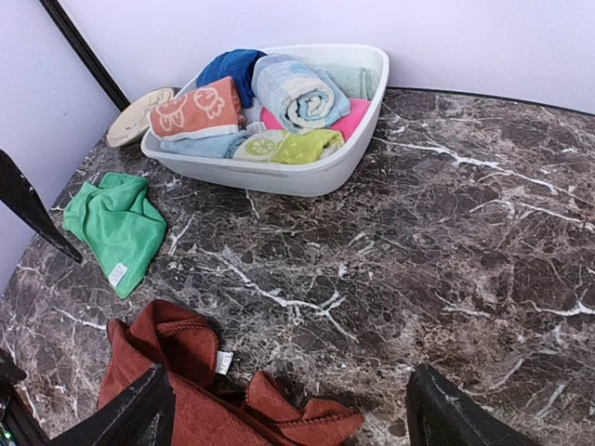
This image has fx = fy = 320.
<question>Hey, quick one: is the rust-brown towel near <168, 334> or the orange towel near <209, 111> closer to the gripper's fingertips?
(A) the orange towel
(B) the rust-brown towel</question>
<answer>B</answer>
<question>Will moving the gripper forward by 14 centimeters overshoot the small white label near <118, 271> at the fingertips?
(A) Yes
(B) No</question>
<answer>B</answer>
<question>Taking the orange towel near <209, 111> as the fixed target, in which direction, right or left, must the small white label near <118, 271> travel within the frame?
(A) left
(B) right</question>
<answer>B</answer>
